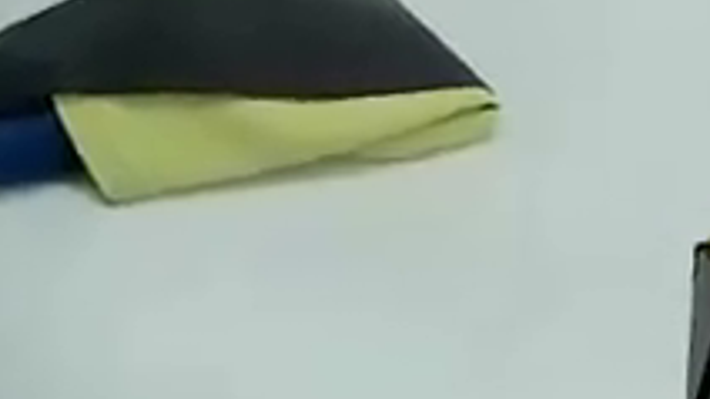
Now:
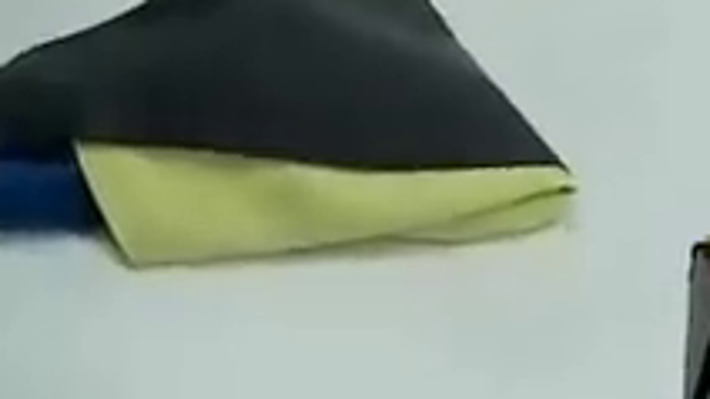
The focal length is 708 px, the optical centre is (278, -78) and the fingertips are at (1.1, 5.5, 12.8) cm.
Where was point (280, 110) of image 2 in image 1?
[235, 55]
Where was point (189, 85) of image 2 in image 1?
[152, 41]
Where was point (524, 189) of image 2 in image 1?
[452, 107]
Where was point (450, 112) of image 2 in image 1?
[382, 46]
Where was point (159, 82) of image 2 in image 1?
[124, 40]
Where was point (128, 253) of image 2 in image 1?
[107, 191]
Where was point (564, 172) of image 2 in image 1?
[488, 92]
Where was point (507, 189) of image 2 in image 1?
[437, 108]
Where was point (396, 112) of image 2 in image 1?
[336, 49]
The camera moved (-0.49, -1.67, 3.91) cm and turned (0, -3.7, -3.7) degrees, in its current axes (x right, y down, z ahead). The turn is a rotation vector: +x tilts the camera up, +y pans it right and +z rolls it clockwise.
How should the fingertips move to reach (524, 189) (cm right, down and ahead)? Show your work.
In image 1: (452, 107)
Lens distortion: too large to triangulate
Estimated depth ~ 24.7 cm
Right of the camera ~ 9.4 cm
Down from the camera ~ 10.3 cm
Offset = (right, down, depth) - fingertips = (9.4, 10.3, 24.7) - (1.1, 5.5, 12.8) = (8.3, 4.8, 11.9) cm
Between the fingers? no
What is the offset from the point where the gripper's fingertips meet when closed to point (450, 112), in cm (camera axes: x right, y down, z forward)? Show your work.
In image 1: (382, 46)
Lens distortion: too large to triangulate
Estimated depth ~ 27.4 cm
Right of the camera ~ 7.0 cm
Down from the camera ~ 7.7 cm
Offset = (right, down, depth) - fingertips = (7.0, 7.7, 27.4) - (1.1, 5.5, 12.8) = (5.9, 2.2, 14.6) cm
Between the fingers? no
